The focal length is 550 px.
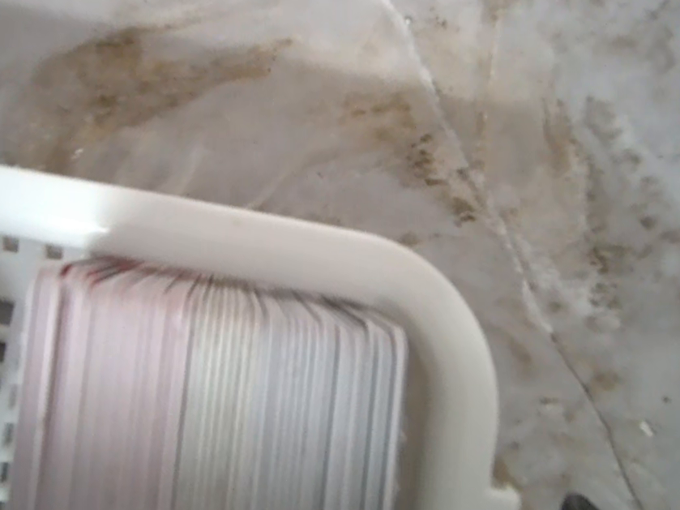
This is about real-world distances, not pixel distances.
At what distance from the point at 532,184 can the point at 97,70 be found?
0.312 ft

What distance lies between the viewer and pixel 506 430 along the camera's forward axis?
0.115 metres

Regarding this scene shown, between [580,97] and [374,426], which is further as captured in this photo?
[580,97]

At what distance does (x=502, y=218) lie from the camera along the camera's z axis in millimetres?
114

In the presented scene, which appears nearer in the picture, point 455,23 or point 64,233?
point 64,233

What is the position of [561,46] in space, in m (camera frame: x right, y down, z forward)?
(0.046, -0.041, 0.113)

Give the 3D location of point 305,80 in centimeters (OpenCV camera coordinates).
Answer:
(-0.8, -3.5, 11.4)

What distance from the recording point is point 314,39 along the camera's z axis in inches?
4.47

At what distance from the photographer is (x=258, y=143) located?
0.114 m

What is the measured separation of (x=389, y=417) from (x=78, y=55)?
100 mm

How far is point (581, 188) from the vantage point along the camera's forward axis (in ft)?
0.374

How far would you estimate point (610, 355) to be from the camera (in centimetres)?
11.5

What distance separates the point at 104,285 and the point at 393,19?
0.270 ft

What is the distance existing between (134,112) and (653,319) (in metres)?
0.115

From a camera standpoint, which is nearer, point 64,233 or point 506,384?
point 64,233

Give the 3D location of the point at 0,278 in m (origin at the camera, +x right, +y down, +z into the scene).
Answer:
(-0.071, 0.004, 0.112)

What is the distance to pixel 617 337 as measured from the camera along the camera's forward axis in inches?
4.51

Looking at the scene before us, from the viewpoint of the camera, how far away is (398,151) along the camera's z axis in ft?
0.374

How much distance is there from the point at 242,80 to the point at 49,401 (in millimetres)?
75

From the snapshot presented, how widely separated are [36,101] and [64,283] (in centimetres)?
7.4

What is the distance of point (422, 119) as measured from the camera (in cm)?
11.4
